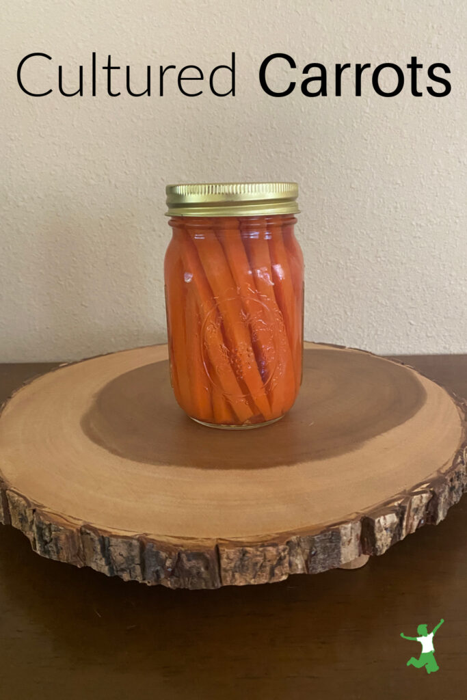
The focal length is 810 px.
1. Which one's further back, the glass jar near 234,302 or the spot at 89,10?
the spot at 89,10
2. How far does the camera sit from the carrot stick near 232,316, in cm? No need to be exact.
about 44 cm
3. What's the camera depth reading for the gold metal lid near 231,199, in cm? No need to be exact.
about 42 cm
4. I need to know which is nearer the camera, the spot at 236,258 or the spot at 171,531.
the spot at 171,531
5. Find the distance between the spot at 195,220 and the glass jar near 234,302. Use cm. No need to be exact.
about 5 cm
